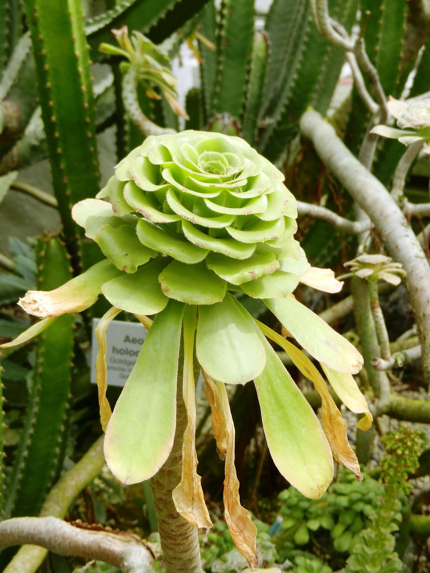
Measure longest side of the curled dry leaf at (189, 474). (Unit: centimetres) Roughly is fine. Answer in a sentence.
From one end to the other, the curled dry leaf at (189, 474) is roughly 14 centimeters.
Which is the bigger of the two objects in reality, the green succulent rosette at (192, 297) or the drooping green leaf at (147, 404)? Answer in a sentence.
In actual size, the bigger of the drooping green leaf at (147, 404) and the green succulent rosette at (192, 297) is the green succulent rosette.
Tell me the width of the green succulent rosette at (192, 297) in the real world. (Unit: centimetres) Roughly is fine. Answer in a sentence.
The green succulent rosette at (192, 297) measures 20 centimeters across.
